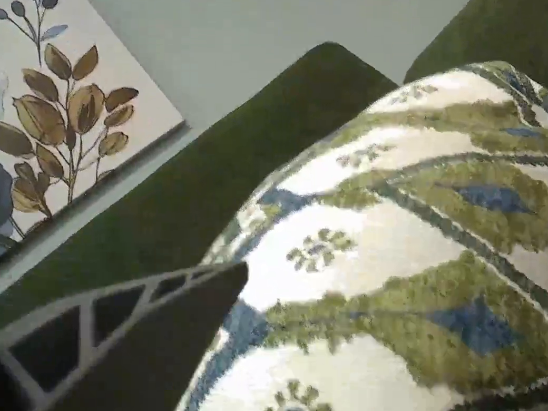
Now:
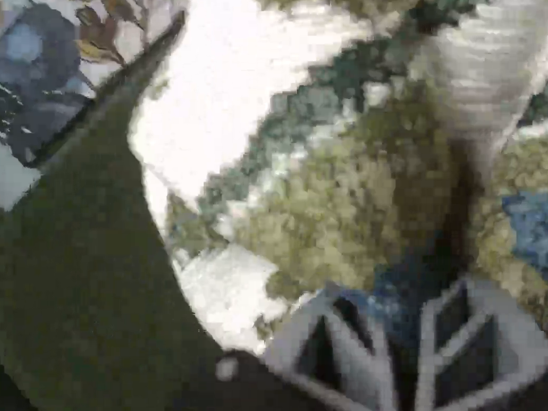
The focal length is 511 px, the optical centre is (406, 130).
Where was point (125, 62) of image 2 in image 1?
[51, 213]
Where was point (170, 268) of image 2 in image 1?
hidden
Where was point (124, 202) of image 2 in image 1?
hidden
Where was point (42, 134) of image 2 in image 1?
out of view
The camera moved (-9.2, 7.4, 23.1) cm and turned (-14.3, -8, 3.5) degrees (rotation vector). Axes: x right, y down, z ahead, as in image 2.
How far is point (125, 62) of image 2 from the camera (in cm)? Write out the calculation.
Same point in image 1: (51, 213)
Lens distortion: too large to triangulate
Depth ≈ 89.1 cm
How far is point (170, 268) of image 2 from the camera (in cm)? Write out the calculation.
Same point in image 1: hidden, so can't triangulate
Depth ≈ 52.5 cm
